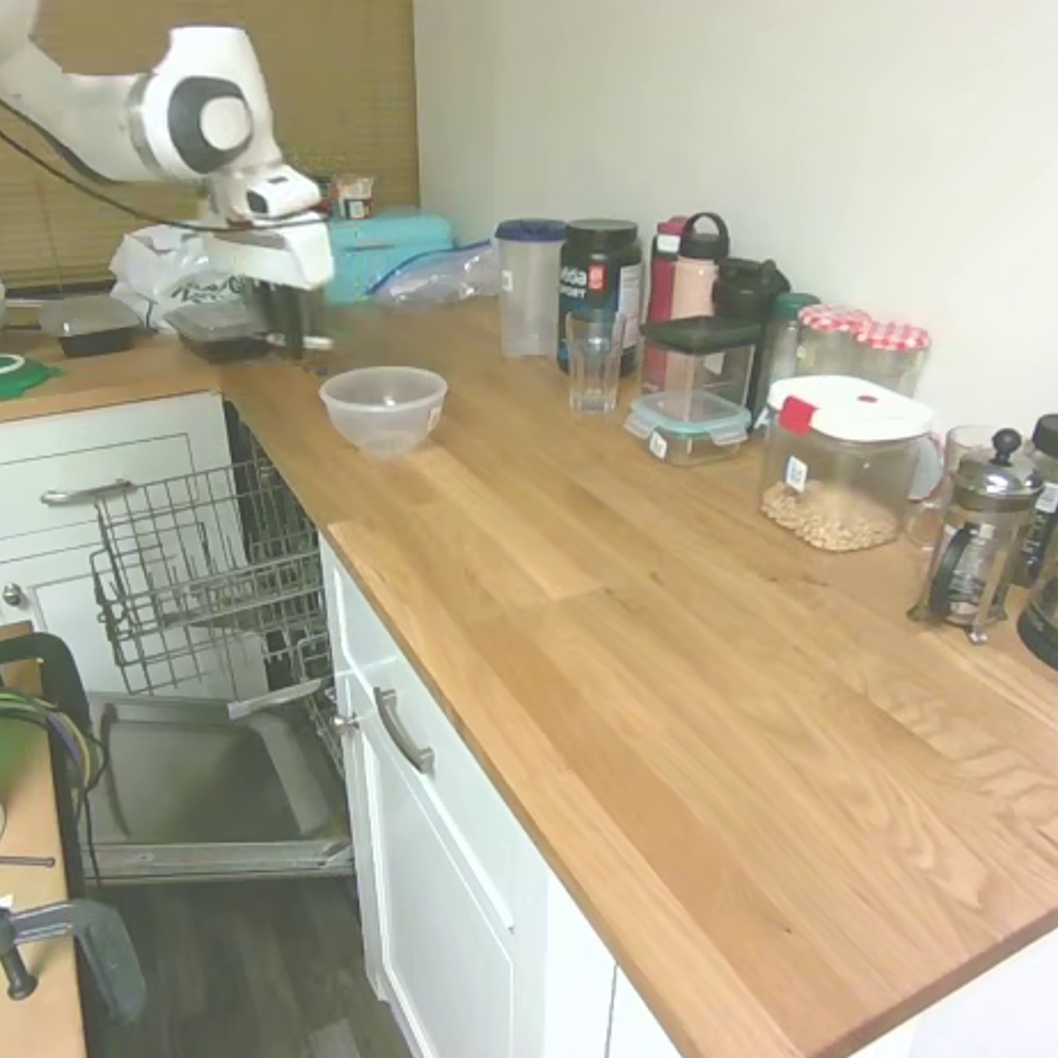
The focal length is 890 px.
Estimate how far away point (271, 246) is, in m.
0.976
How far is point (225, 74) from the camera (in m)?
0.872
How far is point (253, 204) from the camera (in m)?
0.934
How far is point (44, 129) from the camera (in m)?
0.844
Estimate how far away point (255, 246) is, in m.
0.996
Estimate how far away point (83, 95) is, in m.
0.849
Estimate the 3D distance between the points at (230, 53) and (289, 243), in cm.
18.2
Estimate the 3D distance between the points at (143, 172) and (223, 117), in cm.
9.9
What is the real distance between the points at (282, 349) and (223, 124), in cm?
27.9
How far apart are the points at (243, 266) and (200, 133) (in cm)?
20.6
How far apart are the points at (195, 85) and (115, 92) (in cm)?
8.0
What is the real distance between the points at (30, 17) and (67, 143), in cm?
20.5
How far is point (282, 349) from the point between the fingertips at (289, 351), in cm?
1.0
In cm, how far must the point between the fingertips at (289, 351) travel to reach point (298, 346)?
1.4
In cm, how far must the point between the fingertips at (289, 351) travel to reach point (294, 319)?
4.5
